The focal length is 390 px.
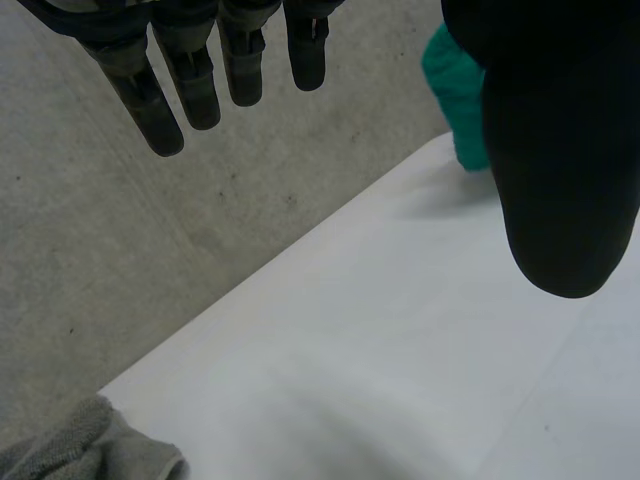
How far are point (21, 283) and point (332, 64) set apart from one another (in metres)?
0.66

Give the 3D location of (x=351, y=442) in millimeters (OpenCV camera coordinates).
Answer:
(22, 145, 284)

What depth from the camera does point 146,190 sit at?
62.6 cm

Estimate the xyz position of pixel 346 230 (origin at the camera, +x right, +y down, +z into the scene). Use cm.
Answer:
(4.4, -2.2, 68.0)

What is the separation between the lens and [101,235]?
0.59m

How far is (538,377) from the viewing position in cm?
25.8

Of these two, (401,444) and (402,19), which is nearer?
(401,444)

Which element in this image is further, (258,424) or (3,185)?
(3,185)

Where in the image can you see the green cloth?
[455,90]

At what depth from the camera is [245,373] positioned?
0.43m

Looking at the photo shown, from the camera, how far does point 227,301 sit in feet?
2.17

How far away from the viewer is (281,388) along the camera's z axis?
1.243 feet

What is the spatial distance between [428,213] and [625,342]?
0.34 metres

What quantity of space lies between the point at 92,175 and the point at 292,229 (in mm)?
351

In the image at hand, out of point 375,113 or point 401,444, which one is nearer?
point 401,444

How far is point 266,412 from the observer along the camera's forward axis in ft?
1.17

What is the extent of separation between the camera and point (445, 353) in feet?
1.04

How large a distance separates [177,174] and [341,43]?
1.449 ft
